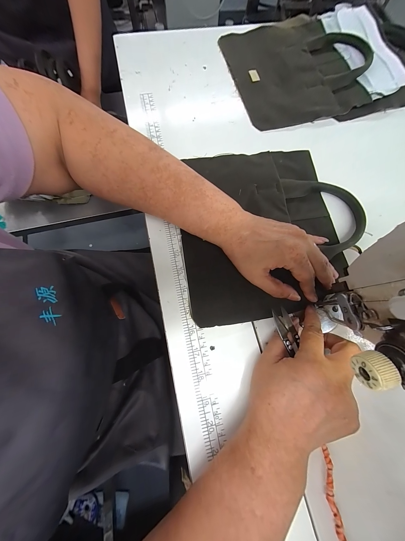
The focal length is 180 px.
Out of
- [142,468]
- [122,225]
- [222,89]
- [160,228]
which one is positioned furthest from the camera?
[122,225]

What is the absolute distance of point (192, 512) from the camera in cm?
15.3

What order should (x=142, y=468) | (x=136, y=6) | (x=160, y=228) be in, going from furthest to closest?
(x=136, y=6)
(x=142, y=468)
(x=160, y=228)

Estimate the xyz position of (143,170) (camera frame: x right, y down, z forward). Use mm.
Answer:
(-61, -104, 193)

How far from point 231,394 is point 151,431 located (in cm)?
21.9

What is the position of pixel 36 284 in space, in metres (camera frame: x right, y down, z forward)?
(-0.156, 0.013, 0.173)

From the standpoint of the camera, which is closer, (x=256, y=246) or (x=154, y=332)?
(x=256, y=246)

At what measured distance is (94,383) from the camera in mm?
216

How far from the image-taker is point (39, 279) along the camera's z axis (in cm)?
17.7

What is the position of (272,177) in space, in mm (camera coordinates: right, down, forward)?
(106, -139, 276)

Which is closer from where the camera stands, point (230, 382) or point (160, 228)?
point (230, 382)

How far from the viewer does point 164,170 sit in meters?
0.196

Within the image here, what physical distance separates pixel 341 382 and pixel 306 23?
669 millimetres

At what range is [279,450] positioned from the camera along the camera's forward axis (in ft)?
0.509

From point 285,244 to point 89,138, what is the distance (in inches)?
8.77

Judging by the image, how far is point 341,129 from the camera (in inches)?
13.23

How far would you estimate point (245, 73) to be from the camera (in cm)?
35.1

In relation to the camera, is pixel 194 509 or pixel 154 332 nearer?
pixel 194 509

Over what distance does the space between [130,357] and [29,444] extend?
0.655 feet

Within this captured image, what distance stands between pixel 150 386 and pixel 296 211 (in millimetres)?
394

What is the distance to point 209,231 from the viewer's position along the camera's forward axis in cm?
21.4

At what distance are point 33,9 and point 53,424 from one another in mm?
929

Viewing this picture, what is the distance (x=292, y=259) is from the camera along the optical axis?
19.0 centimetres
